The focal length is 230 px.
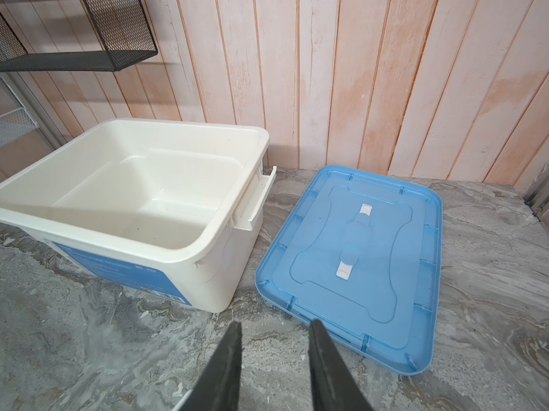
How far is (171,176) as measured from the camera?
1.520 feet

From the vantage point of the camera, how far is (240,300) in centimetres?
35.1

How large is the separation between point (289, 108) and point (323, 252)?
0.287 meters

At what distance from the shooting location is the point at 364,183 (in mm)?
497

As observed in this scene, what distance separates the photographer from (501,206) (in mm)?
435

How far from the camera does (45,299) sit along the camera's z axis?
1.239 feet

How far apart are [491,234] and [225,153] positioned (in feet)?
1.556

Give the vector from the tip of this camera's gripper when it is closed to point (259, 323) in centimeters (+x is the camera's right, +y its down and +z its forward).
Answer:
(-2.1, 10.6, 23.1)

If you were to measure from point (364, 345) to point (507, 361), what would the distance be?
16.4 cm

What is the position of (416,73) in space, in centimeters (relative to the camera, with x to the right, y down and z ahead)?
(24.5, -21.5, 39.3)

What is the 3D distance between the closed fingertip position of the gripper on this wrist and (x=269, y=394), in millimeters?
237

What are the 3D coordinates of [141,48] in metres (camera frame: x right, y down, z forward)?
(-0.274, -0.305, 0.468)

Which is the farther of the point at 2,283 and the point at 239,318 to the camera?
the point at 2,283

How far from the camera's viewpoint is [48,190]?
1.124 feet

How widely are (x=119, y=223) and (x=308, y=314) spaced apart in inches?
15.54

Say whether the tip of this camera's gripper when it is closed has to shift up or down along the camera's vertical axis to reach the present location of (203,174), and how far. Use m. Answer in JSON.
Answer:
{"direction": "up", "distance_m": 0.103}

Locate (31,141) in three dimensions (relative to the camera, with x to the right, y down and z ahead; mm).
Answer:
(-672, -165, 629)

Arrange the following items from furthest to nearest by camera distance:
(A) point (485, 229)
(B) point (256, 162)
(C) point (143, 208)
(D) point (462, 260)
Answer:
1. (C) point (143, 208)
2. (A) point (485, 229)
3. (D) point (462, 260)
4. (B) point (256, 162)

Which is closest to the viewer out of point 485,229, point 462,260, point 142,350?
point 142,350

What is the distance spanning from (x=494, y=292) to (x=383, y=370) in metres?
0.202

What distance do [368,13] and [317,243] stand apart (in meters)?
0.357

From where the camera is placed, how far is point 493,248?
0.377 m

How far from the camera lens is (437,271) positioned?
341 millimetres

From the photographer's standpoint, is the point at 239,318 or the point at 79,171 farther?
the point at 79,171

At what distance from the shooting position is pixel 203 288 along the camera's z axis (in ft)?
0.882

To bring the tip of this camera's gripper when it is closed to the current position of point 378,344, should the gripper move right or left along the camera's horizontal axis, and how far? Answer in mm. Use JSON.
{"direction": "right", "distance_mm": 132}
